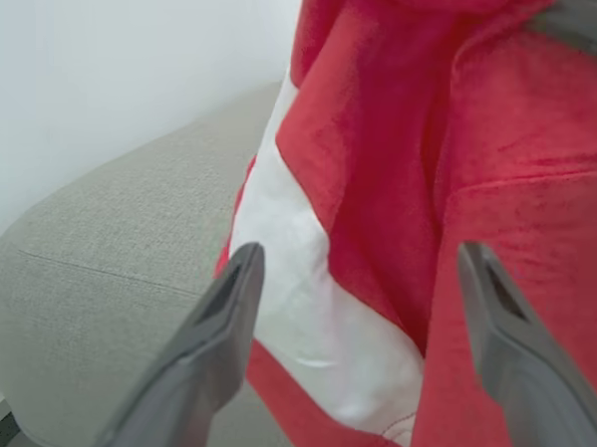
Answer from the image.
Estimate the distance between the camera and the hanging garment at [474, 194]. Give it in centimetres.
around 14.4 cm
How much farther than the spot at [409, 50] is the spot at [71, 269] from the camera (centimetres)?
around 27.6 cm
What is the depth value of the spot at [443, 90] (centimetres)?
around 15.4 cm
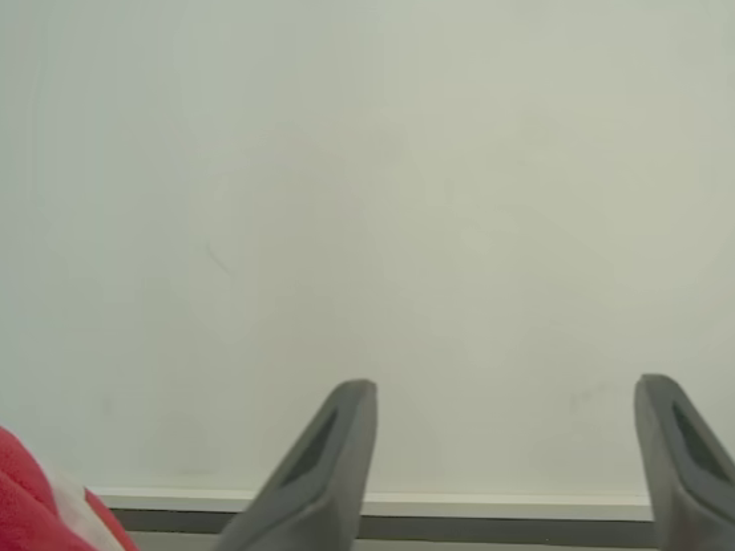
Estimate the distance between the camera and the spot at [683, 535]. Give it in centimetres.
around 7.4 cm
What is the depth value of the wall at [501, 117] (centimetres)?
around 54.6 cm
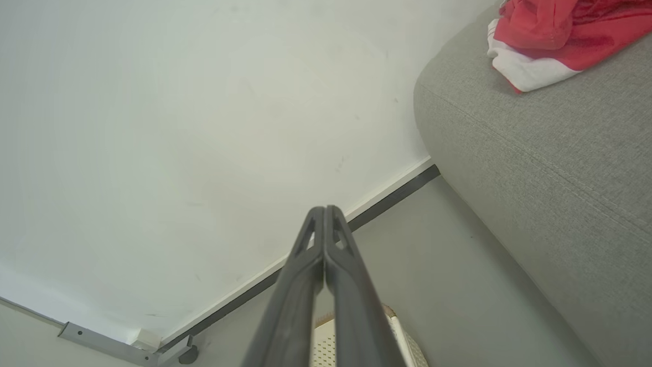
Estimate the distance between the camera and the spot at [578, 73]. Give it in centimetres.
around 22.2 cm
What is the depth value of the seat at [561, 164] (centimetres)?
around 20.9 cm
